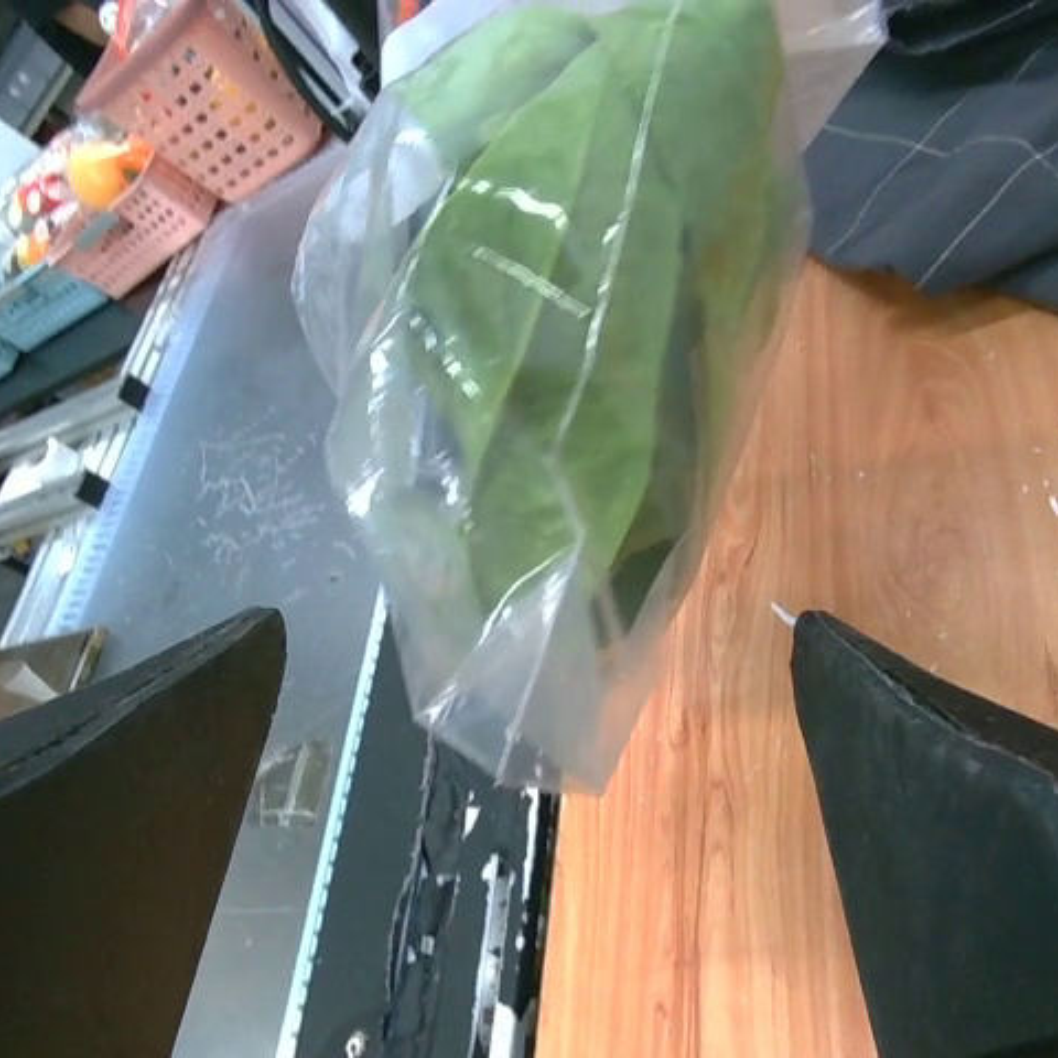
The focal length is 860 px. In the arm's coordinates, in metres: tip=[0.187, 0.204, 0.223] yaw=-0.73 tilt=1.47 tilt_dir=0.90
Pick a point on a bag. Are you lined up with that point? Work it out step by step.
Bag: at (556, 241)
Where the gripper would land if lowered vertically: (534, 636)
Error right in the image: about 0.028 m
Error up in the image: about 0.040 m
Image right, in the arm's axes = (cos(yaw), sin(yaw)) = (cos(-0.73), sin(-0.73)) = (0.745, -0.667)
Image up, in the arm's axes = (-sin(yaw), cos(yaw)) = (0.667, 0.745)
Move = error right * image right + error up * image up = 0.028 * (0.745, -0.667) + 0.040 * (0.667, 0.745) = (0.048, 0.011) m
New position = tip + move = (0.187, 0.204) + (0.048, 0.011) = (0.235, 0.215) m
Length of the move = sqrt(0.048^2 + 0.011^2) = 0.049 m
Lined up (within 0.02 m)? 0.049 >= 0.02, so no
